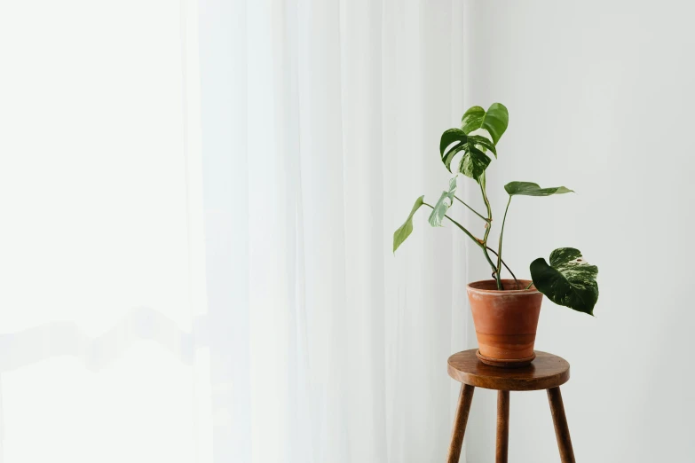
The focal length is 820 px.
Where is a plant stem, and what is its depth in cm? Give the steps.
Location: (487, 231)
Opposite edges: (483, 172), (499, 290)
Span in the image = √((499 - 483)² + (290 - 172)²) = 119 px
Real span ≈ 26.3 cm
Distance = focal length · real span / span in the image = 820 · 26.3 / 119 = 181.2 cm
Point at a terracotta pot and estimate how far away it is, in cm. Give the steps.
Location: (505, 321)
Opposite edges: (501, 281), (511, 366)
Span in the image = √((511 - 501)² + (366 - 281)²) = 86 px
Real span ≈ 18.4 cm
Distance = focal length · real span / span in the image = 820 · 18.4 / 86 = 175.4 cm
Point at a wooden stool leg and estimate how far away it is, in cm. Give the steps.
Location: (561, 426)
Opposite edges: (552, 388), (568, 462)
Span in the image = √((568 - 552)² + (462 - 388)²) = 76 px
Real span ≈ 16.2 cm
Distance = focal length · real span / span in the image = 820 · 16.2 / 76 = 174.8 cm
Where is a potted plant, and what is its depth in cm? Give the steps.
Location: (509, 294)
Opposite edges: (462, 117), (533, 357)
Span in the image = √((533 - 462)² + (357 - 117)²) = 250 px
Real span ≈ 53.1 cm
Distance = focal length · real span / span in the image = 820 · 53.1 / 250 = 174.2 cm
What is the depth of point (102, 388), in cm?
170.4
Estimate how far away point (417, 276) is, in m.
2.32
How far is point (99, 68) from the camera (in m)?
1.69
